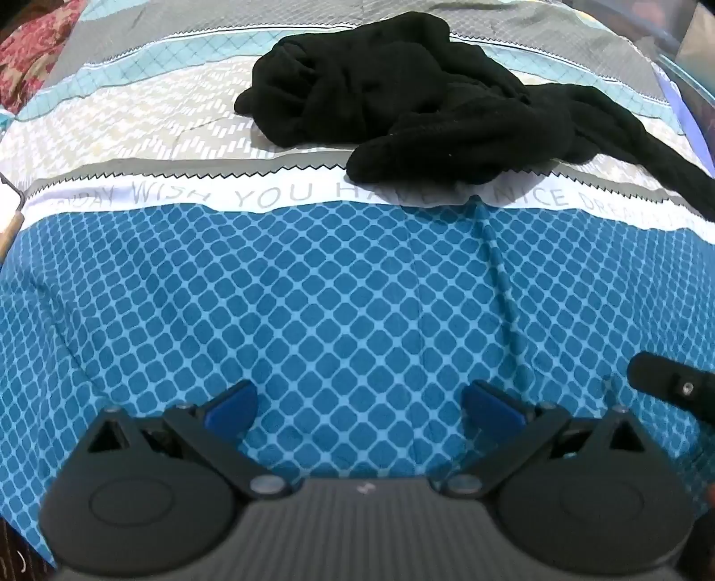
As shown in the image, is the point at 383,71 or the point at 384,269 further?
the point at 383,71

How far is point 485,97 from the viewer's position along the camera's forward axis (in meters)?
0.159

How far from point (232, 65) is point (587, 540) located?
0.475 meters

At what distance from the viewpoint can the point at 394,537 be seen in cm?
4.6

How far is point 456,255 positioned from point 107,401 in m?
0.190

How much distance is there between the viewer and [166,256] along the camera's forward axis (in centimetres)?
16.1

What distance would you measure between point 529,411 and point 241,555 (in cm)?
8.9

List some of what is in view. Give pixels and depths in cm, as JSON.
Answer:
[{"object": "patterned bedsheet", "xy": [334, 290], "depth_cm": 15.8}]

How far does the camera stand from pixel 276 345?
14.2cm

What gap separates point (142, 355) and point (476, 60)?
12.69 inches

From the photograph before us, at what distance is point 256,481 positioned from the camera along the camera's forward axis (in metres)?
0.060

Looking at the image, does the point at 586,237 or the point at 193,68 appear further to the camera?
the point at 193,68

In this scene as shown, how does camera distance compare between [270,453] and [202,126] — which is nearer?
[270,453]

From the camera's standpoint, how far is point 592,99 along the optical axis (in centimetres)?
26.7

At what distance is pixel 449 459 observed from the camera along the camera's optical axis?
119 millimetres

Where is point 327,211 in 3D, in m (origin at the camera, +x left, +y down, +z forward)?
(0.022, -0.056, 0.185)

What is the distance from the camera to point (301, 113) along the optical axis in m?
0.211

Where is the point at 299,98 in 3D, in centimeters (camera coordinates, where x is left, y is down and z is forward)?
(4.9, -15.3, 20.6)
